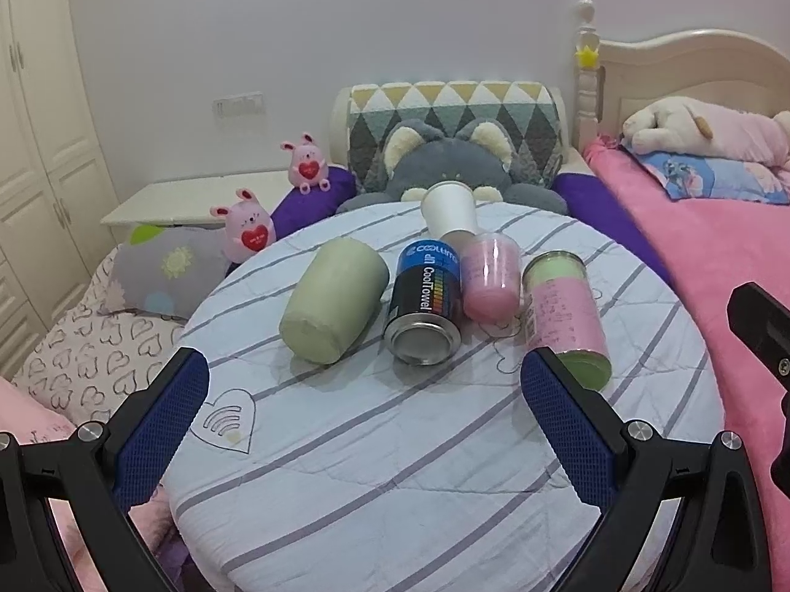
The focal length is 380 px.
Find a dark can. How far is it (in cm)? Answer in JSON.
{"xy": [424, 304], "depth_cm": 28.7}
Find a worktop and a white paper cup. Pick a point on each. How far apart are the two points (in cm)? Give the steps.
Worktop: pixel (432, 482), depth ≈ 21.2 cm
White paper cup: pixel (451, 209), depth ≈ 42.2 cm
Gap across the image ≈ 20.3 cm
Depth gap = 42.2 − 21.2 = 21.0 cm
Straight-line distance = √(gap across the image² + depth gap²) = √(20.3² + 21.0²) = 29.2 cm
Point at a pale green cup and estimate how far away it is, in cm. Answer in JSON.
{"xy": [334, 307], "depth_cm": 30.7}
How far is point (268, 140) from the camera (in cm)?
140.6
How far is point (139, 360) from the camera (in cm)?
88.4
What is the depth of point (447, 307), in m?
0.291
